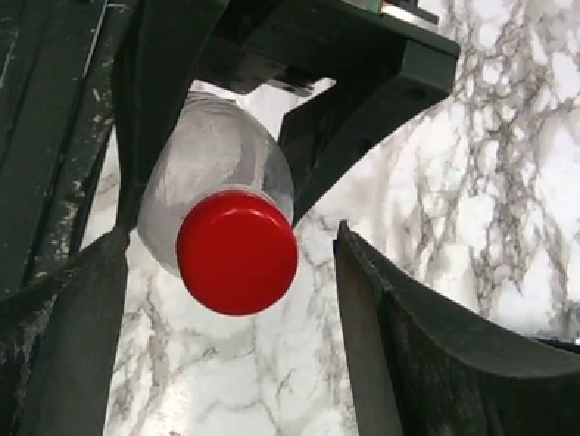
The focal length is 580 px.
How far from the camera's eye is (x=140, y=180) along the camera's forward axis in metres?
0.208

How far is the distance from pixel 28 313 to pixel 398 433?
0.200 ft

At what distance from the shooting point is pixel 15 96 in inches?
18.14

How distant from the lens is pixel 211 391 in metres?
0.488

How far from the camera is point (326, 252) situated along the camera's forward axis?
0.534 metres

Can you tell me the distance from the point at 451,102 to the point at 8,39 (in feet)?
1.396

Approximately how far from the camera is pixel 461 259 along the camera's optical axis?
1.897 ft

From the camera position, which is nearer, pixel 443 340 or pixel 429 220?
pixel 443 340

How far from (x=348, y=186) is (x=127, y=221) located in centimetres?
34.9

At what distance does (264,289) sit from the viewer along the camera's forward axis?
0.494ft

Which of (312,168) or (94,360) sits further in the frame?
(312,168)

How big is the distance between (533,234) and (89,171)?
0.441m

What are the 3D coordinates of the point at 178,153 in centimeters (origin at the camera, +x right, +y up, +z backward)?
(-3.8, 2.2, -19.6)

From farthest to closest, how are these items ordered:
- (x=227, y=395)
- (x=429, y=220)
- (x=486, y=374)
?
1. (x=429, y=220)
2. (x=227, y=395)
3. (x=486, y=374)

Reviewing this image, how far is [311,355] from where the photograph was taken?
1.703 ft

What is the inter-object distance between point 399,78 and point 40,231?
1.232 ft

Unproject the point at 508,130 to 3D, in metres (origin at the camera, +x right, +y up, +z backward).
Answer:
(0.228, 0.093, -0.614)

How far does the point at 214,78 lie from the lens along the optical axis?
0.797ft

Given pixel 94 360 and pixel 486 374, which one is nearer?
pixel 486 374

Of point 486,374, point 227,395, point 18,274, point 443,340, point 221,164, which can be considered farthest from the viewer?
point 227,395

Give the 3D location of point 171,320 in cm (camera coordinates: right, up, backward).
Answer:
(-9.9, -8.5, -48.4)

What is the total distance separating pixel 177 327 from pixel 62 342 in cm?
39.9

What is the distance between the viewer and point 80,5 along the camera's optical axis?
487 mm
